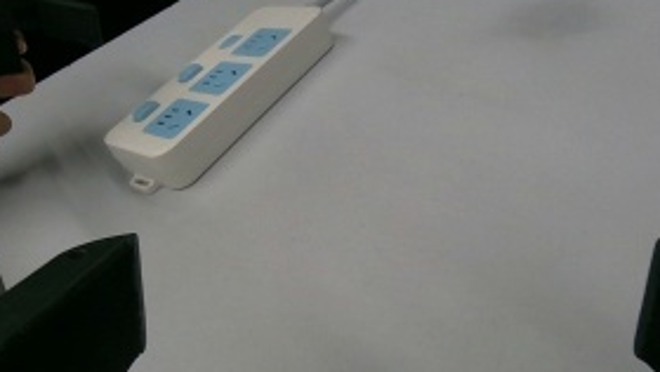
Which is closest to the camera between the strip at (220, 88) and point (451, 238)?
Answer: point (451, 238)
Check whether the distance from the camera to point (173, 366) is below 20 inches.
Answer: yep
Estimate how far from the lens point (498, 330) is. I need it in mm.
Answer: 178
